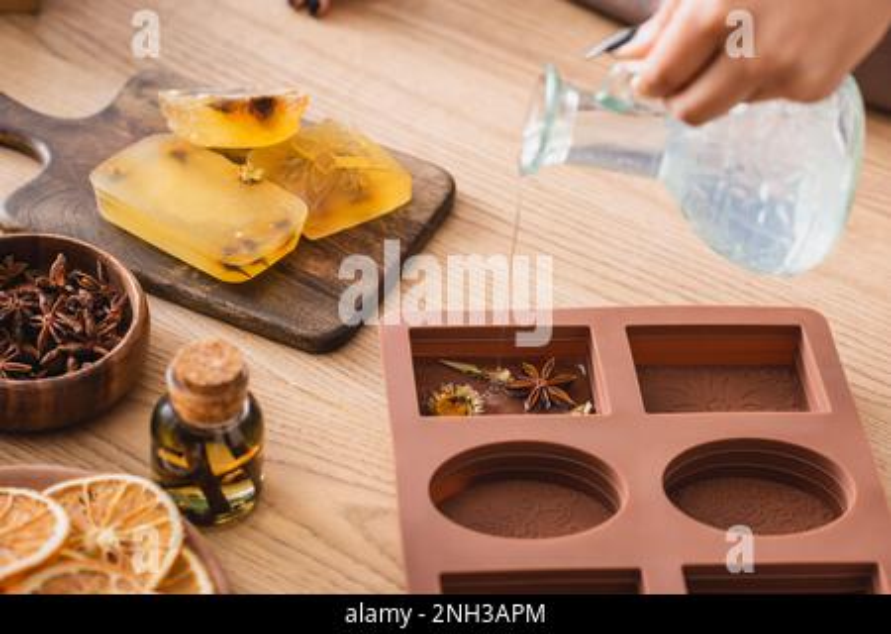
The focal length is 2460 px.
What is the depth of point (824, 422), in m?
0.948
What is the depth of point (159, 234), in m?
1.004
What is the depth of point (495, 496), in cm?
92.4
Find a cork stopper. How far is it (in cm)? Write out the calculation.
Position in the image: (208, 383)
Endpoints: (204, 424), (212, 339)
Size in the image = √((212 − 204)² + (424 − 339)²) = 85 px
Physical size ≈ 3.0 cm
Distance = focal length × physical size / size in the image = 2460 × 3.0 / 85 = 86.8 cm
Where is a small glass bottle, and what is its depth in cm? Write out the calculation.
Position in the image: (208, 434)
Endpoints: (202, 341), (214, 524)
Size in the image = √((214 − 202)² + (524 − 341)²) = 183 px
Physical size ≈ 6.5 cm
Distance = focal length × physical size / size in the image = 2460 × 6.5 / 183 = 87.4 cm
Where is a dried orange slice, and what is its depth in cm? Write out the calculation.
Position in the image: (121, 524)
Endpoints: (58, 484), (175, 557)
Size in the image = √((175 − 58)² + (557 − 484)²) = 138 px
Physical size ≈ 4.8 cm
Distance = focal length × physical size / size in the image = 2460 × 4.8 / 138 = 85.6 cm
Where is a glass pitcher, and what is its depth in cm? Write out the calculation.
Position in the image: (719, 163)
Endpoints: (529, 115), (850, 199)
Size in the image = √((850 − 529)² + (199 − 115)²) = 332 px
Physical size ≈ 12.3 cm
Distance = focal length × physical size / size in the image = 2460 × 12.3 / 332 = 91.1 cm
